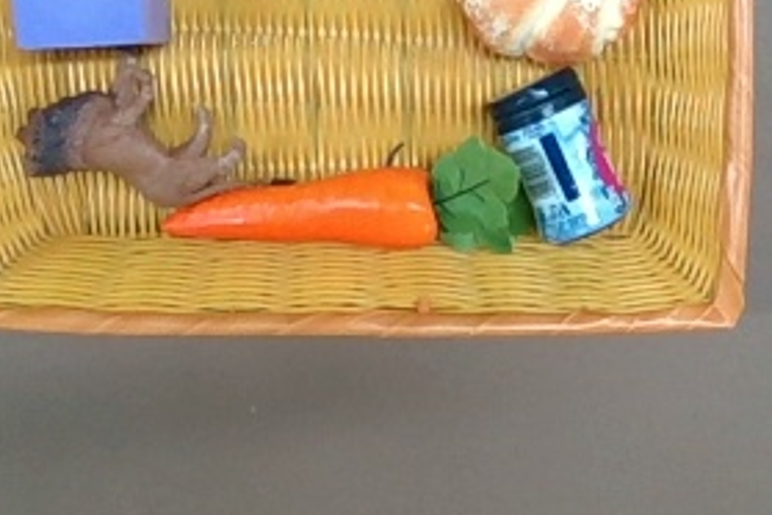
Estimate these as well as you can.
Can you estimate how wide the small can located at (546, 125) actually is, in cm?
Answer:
4.0 centimetres
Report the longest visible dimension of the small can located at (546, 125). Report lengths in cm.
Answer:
7.8 centimetres
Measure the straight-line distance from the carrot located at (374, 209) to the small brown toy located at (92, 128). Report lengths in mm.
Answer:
146 millimetres
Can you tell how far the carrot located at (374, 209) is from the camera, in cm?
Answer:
53.2 centimetres
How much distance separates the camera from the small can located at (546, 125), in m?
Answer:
0.515 metres
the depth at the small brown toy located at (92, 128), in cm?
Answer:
53.1 centimetres
